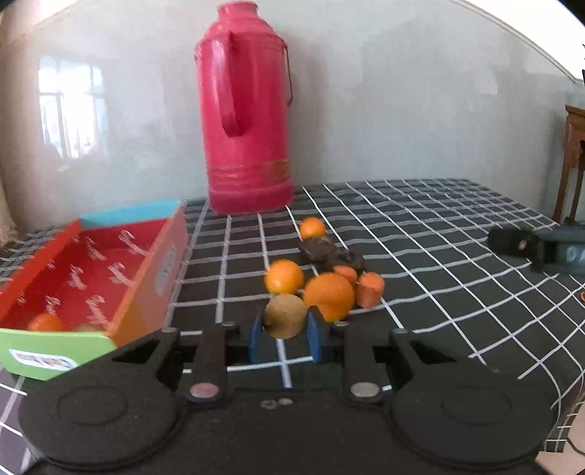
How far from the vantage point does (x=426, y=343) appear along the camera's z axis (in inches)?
3.14

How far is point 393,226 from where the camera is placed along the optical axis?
0.366m

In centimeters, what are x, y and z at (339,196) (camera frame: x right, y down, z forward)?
(9.7, -9.2, 48.5)

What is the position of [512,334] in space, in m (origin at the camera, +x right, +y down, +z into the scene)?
(0.193, 0.074, 0.163)

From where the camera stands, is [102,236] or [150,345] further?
[102,236]

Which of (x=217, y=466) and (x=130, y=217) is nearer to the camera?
(x=217, y=466)

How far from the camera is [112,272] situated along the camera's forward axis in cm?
28.4

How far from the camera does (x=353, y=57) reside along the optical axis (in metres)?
0.470

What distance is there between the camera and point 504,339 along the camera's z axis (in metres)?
0.161

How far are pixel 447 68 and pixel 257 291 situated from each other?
70.6 centimetres

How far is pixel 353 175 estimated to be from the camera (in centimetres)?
58.5

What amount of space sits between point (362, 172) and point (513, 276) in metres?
0.416

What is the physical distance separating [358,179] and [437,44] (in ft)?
1.436

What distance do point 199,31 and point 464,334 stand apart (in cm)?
64.2

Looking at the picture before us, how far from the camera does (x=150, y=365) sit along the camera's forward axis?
68 millimetres

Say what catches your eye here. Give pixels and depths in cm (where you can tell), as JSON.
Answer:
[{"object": "tall red thermos", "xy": [249, 110], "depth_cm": 35.7}, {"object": "orange", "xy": [46, 322]}, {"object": "red open box", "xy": [91, 270], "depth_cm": 28.9}, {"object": "wooden stand", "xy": [574, 164]}, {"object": "small brown round fruit", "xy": [285, 316], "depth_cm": 14.6}]

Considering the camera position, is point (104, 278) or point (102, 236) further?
point (102, 236)

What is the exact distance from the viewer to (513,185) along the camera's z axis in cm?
66.7
